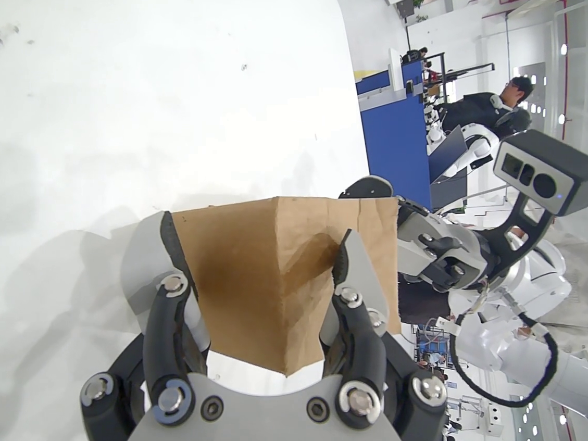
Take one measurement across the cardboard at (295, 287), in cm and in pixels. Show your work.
Real span ≈ 8.4 cm
Edge pixels: (283, 197), (307, 365)
Apparent span = √((307 − 283)² + (365 − 197)²) = 170 px
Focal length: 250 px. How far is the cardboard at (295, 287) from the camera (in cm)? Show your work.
Depth = focal length × real span / apparent span = 250 × 8.4 / 170 = 12.4 cm
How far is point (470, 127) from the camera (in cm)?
192.2
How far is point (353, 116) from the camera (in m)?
0.514
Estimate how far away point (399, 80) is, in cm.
183.2
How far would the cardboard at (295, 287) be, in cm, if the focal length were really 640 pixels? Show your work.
Depth = focal length × real span / apparent span = 640 × 8.4 / 170 = 31.6 cm
